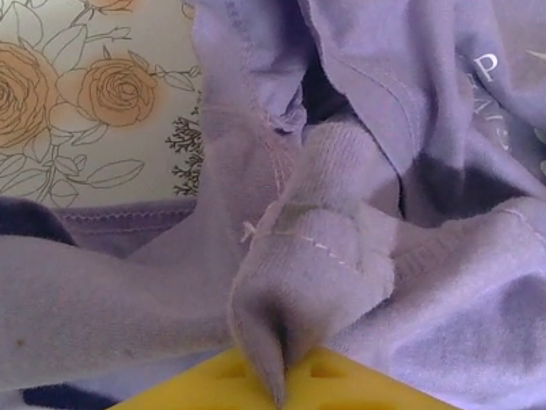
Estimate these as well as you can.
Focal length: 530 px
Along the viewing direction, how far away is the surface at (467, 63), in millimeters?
188
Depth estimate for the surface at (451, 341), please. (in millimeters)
126
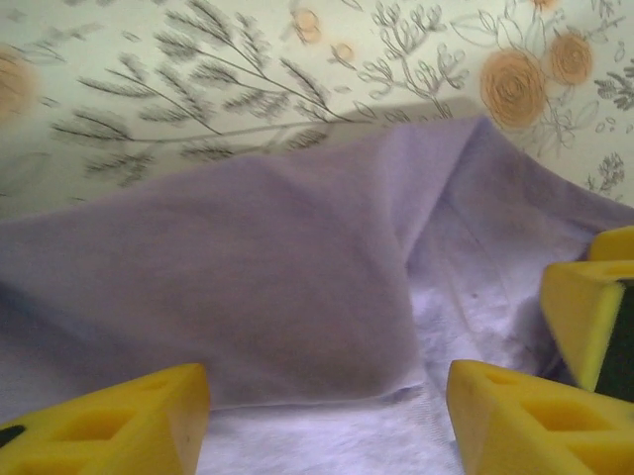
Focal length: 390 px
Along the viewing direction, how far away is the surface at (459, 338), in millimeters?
149
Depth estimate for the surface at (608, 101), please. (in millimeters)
208
